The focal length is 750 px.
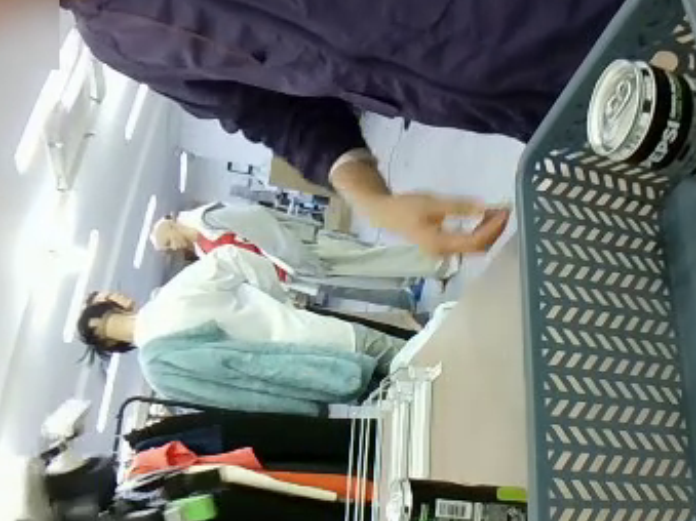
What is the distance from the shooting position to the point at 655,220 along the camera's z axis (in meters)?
0.60

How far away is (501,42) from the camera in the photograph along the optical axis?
73.6 cm

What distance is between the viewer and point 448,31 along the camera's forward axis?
0.73 m

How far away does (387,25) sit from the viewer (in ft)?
2.41

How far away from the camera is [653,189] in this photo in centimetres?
60.8

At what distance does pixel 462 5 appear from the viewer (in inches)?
28.08

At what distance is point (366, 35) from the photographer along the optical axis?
746 millimetres

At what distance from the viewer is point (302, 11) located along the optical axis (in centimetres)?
73.6
